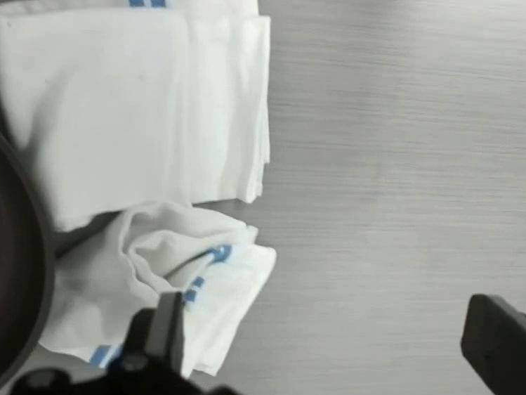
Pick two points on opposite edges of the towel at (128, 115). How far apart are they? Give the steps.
True span ≈ 18.4 cm
Opposite edges: (5, 115), (267, 115)
Span in pixels = 267 - 5 = 262 px
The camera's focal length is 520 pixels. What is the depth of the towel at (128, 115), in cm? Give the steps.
Distance = focal length × true span / span in pixels = 520 × 18.4 / 262 = 36.5 cm
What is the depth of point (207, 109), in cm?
38.0
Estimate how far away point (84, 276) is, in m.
0.426
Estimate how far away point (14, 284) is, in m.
0.421
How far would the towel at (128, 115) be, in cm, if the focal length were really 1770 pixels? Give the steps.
Distance = focal length × true span / span in pixels = 1770 × 18.4 / 262 = 124.3 cm
